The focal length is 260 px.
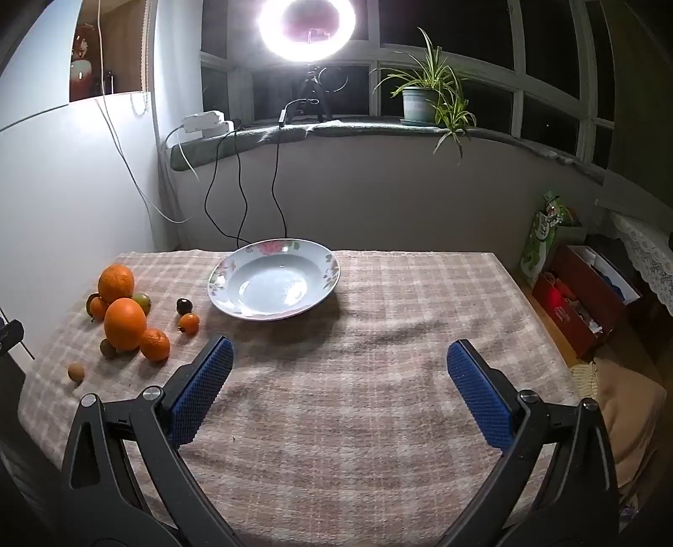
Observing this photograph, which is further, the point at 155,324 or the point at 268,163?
the point at 268,163

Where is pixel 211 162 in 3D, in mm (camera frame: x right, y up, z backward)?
(-343, 280, -602)

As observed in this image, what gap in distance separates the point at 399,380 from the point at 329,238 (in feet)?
1.806

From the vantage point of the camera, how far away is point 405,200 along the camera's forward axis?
0.669 meters

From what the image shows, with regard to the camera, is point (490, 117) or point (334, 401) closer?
point (334, 401)

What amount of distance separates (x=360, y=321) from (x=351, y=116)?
127.9 centimetres

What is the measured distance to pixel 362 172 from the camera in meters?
0.631

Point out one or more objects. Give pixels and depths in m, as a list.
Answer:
- plate [273,284]: 0.354 m
- potted plant [425,99]: 0.554 m
- green bag [542,240]: 0.632 m

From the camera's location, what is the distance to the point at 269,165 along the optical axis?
61.4cm

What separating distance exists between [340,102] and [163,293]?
129.4cm

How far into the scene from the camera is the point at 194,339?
0.900ft

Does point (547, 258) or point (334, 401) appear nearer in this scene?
point (334, 401)

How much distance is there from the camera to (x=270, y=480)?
0.147m

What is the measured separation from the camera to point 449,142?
57.3 cm

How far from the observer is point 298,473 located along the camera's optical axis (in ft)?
0.503

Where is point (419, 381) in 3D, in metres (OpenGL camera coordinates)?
(0.079, -0.112, -0.225)

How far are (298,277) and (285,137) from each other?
0.406 metres

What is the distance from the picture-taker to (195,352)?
0.258m
